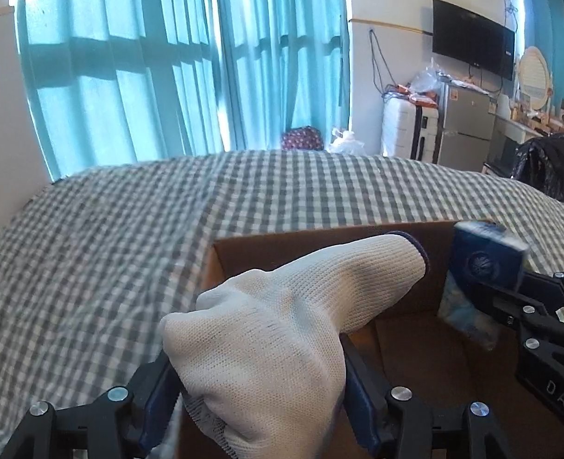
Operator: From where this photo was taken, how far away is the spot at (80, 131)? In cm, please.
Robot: Roughly 69.3 centimeters
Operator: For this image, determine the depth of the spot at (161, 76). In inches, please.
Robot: Roughly 41.2 inches
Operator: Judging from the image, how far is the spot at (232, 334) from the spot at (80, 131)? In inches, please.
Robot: Roughly 36.6 inches
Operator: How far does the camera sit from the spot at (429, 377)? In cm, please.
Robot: Roughly 18.9 centimeters
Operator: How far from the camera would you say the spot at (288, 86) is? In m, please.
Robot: Roughly 1.947 meters
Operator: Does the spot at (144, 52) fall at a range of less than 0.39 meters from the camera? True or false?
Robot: False
